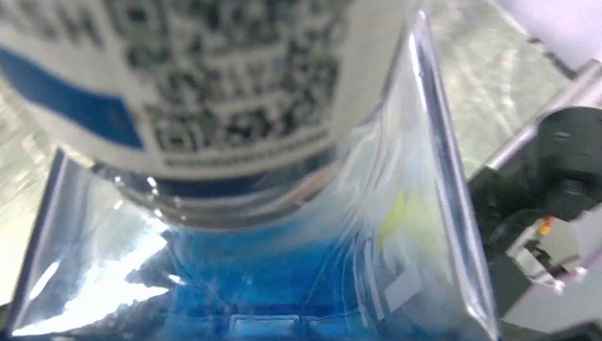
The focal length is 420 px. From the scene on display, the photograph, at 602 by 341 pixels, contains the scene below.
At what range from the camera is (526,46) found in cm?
61.5

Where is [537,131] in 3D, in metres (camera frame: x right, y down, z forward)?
(0.218, -0.035, 0.397)

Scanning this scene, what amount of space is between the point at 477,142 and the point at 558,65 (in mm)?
213

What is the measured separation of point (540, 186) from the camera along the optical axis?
1.235 ft

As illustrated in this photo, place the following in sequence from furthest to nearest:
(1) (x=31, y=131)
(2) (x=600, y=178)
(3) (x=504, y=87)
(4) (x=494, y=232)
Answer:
(3) (x=504, y=87)
(4) (x=494, y=232)
(1) (x=31, y=131)
(2) (x=600, y=178)

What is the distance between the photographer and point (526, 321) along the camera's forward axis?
43.9 centimetres

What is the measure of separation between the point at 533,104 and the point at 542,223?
0.21m

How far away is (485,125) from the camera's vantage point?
536 mm

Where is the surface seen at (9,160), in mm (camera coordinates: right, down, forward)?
(-281, -10, 380)

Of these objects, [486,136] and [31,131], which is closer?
[31,131]

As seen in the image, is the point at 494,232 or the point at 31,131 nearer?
the point at 31,131

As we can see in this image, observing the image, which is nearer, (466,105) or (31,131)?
(31,131)

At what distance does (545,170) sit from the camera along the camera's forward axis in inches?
14.44

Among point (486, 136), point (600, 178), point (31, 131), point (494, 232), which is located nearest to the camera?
point (600, 178)

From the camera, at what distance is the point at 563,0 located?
1.972 ft

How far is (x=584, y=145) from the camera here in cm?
35.8

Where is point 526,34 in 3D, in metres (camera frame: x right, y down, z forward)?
(0.332, -0.199, 0.637)

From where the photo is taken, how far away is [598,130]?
0.36 m

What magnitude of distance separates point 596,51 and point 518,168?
12.06 inches

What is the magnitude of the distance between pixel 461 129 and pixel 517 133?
0.08 meters

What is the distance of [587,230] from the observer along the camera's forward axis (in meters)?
0.51

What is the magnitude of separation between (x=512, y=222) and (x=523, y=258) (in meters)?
0.05

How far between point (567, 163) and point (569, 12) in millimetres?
362
